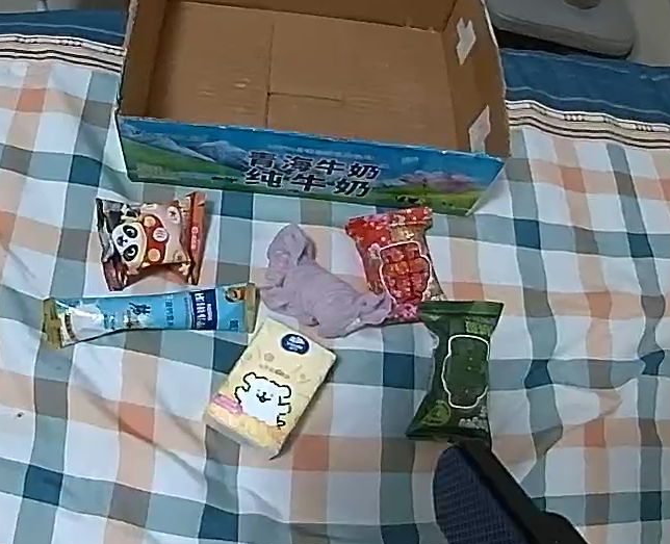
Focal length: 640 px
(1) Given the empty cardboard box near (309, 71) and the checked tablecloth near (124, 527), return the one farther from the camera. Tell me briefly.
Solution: The more distant is the empty cardboard box.
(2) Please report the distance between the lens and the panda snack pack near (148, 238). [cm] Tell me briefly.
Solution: Approximately 53 cm.
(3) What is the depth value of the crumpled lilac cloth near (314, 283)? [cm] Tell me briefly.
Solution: Depth: 56 cm.
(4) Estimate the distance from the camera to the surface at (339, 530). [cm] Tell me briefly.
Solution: It's 50 cm away.
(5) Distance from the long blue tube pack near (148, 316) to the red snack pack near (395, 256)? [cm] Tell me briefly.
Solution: Straight line: 23 cm.
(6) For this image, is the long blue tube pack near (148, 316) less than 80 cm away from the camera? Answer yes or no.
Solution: yes
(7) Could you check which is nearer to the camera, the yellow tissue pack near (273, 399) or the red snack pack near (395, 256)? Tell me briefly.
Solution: Going with the yellow tissue pack.
